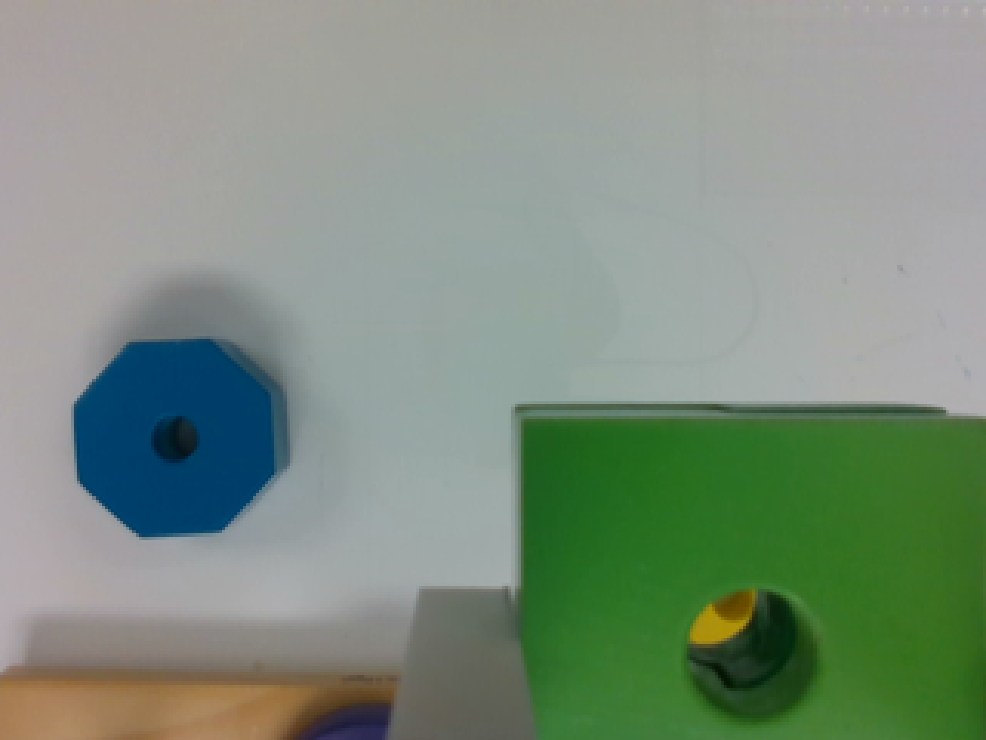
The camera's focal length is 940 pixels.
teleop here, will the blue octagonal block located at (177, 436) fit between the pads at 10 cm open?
yes
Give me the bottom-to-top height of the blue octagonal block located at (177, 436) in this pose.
It stands 2.8 cm high.
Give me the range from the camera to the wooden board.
It's 34.8 cm away.
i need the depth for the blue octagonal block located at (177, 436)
I'd estimate 35.8 cm.
